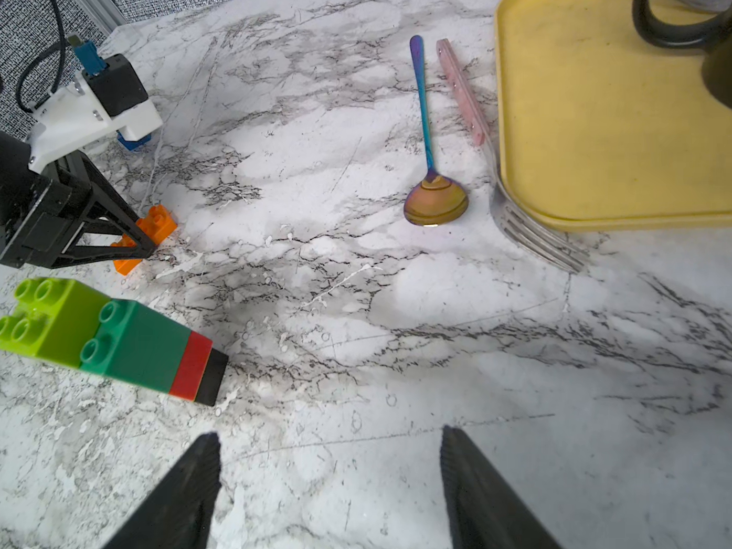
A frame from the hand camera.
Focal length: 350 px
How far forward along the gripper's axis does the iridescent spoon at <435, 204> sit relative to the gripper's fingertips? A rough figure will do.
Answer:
15 centimeters
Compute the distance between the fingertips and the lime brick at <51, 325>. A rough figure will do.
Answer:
13 centimeters
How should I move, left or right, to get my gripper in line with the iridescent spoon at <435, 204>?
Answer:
right
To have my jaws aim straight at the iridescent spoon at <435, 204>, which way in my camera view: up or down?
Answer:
up
